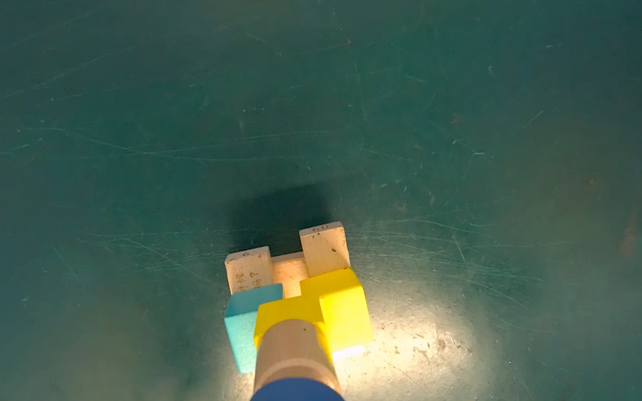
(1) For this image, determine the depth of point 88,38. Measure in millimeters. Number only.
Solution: 195
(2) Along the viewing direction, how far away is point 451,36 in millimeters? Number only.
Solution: 218
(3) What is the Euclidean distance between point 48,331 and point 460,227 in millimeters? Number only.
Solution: 279
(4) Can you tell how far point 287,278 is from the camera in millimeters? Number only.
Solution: 205
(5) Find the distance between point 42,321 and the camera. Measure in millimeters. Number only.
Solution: 211
